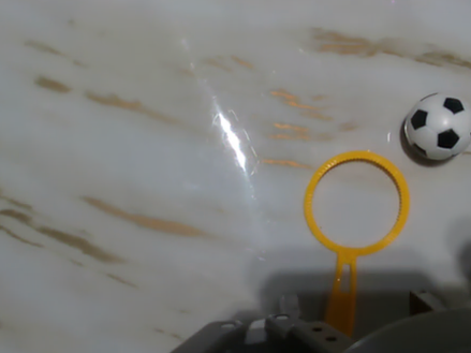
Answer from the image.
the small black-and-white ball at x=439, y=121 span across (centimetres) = 3
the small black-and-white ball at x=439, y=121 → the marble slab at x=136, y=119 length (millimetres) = 164
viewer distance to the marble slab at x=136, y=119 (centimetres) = 27
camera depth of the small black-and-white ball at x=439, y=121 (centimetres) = 25
